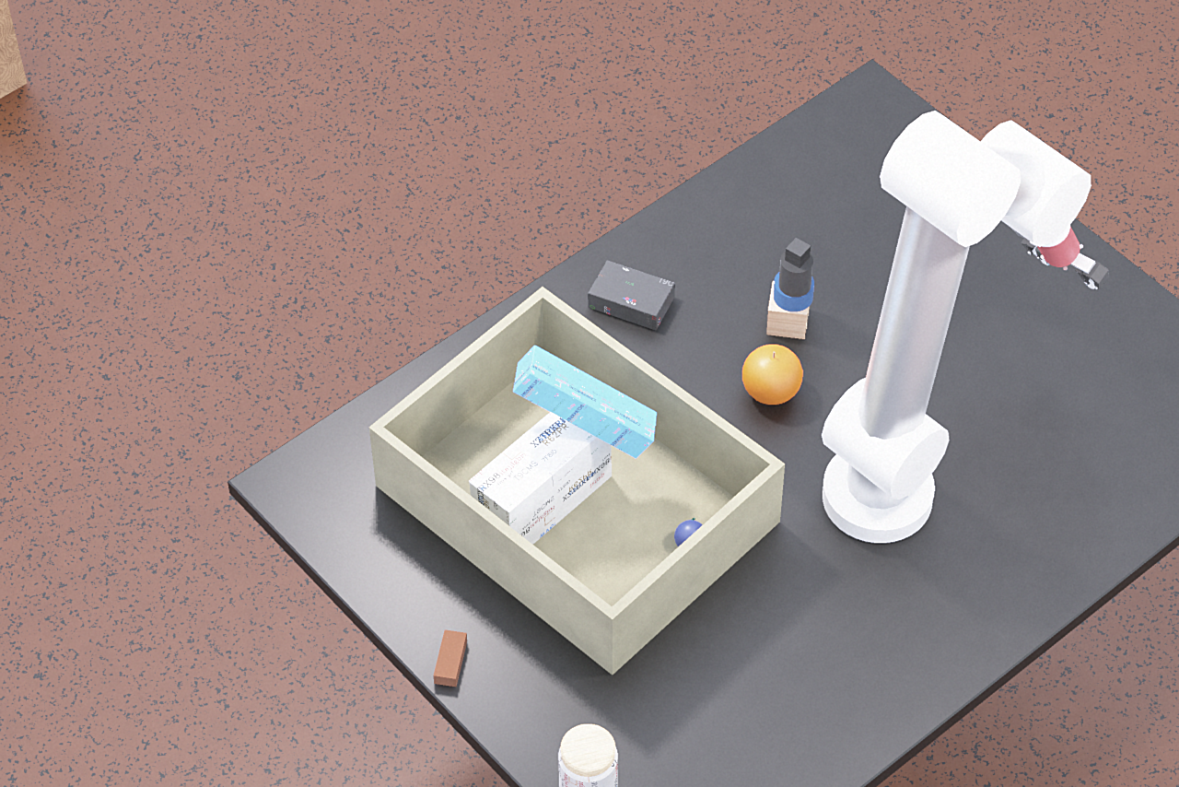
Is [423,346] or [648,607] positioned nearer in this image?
[648,607]

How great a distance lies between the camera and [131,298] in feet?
14.874

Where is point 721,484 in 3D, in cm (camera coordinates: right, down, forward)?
(16.3, 11.2, 342.9)

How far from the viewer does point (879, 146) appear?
3782 mm

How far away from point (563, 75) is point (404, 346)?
0.648 metres

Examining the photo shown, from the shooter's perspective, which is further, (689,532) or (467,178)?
(467,178)

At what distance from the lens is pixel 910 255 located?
3066 millimetres

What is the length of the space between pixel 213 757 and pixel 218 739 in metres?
0.031

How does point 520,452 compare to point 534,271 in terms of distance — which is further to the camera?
point 534,271

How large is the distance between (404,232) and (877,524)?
1.477 meters

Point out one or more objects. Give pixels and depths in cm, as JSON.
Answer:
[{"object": "box", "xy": [631, 295], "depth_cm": 358.7}]

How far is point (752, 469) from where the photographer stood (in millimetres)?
3349

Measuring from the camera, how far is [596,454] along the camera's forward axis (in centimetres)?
337.9

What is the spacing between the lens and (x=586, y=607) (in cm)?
321.2

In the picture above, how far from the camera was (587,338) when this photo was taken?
345.1 cm

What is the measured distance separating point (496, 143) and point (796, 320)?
129.9 cm

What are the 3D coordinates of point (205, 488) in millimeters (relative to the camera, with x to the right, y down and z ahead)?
(-592, 147, 4301)

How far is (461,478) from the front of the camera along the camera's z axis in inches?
135.62
